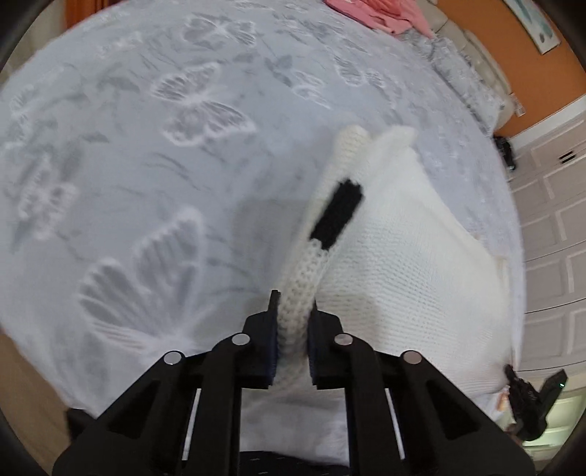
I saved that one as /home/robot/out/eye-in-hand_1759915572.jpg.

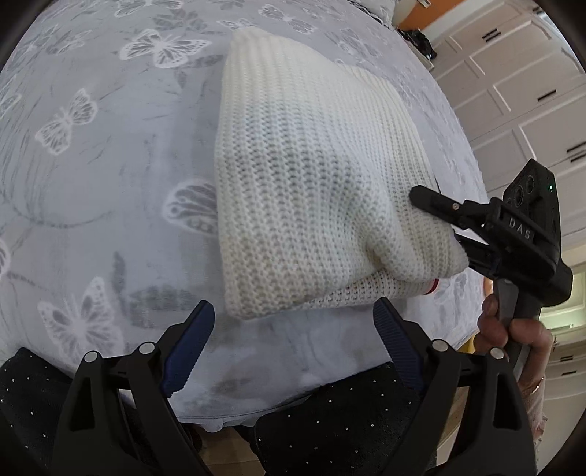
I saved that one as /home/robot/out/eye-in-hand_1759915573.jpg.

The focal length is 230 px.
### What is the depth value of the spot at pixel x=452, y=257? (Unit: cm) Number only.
15.9

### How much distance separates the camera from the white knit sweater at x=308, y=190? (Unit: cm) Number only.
12.7

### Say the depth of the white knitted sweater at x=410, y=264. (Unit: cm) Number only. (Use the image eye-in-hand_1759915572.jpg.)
17.0

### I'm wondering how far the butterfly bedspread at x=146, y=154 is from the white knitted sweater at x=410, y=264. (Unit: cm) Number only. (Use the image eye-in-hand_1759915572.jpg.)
22.7

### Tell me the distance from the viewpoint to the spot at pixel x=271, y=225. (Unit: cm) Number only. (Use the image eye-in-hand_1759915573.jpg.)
12.1

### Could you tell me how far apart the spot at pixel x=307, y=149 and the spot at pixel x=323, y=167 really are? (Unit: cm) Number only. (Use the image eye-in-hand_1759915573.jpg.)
1.4

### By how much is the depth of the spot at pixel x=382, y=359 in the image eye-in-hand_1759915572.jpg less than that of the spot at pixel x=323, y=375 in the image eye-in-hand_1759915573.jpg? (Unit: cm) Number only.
8.5

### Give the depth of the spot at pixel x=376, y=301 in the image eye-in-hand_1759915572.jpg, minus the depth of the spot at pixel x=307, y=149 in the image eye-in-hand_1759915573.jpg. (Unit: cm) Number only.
2.6

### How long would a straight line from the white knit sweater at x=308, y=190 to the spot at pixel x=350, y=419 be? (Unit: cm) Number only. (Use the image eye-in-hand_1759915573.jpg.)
16.2

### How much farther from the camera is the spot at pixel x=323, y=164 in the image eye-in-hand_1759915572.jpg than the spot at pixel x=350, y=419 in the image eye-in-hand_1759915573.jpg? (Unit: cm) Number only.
7.8

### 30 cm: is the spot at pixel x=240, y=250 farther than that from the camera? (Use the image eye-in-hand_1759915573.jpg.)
No

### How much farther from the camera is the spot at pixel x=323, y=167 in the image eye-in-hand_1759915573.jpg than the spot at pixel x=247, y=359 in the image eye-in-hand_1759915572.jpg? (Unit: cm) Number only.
5.6

